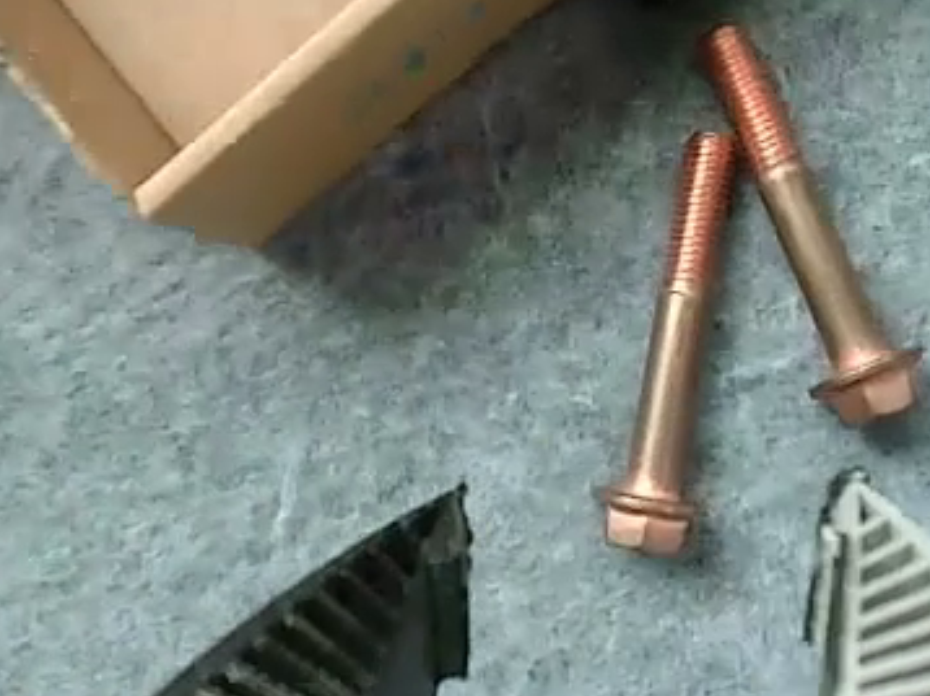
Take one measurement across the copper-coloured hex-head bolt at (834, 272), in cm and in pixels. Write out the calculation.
Physical size ≈ 6.2 cm
Opposite edges: (773, 83), (881, 417)
Size in the image = √((881 - 773)² + (417 - 83)²) = 351 px
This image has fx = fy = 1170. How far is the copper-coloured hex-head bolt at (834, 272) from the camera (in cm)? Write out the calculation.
Distance from the camera = focal length · physical size / size in the image = 1170 · 6.2 / 351 = 20.7 cm
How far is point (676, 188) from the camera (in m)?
0.21
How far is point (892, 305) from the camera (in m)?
0.21
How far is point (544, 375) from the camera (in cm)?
21.7
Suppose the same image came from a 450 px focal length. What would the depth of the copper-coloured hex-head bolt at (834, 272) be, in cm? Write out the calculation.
Distance from the camera = focal length · physical size / size in the image = 450 · 6.2 / 351 = 7.9 cm
